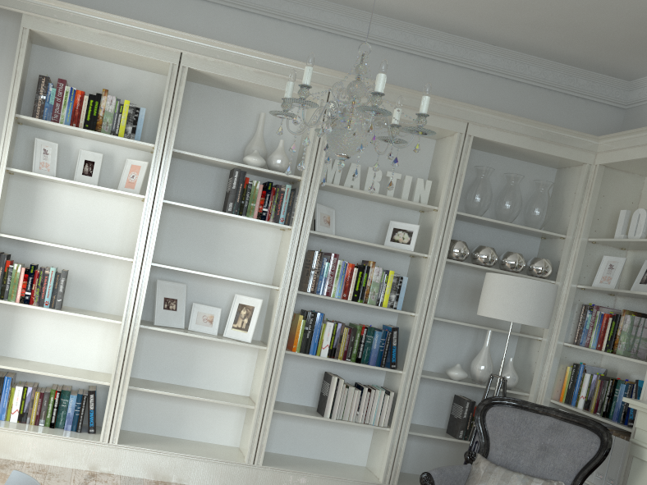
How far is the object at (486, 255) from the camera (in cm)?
509.2
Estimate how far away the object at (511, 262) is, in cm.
512.9
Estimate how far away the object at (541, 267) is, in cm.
516.6
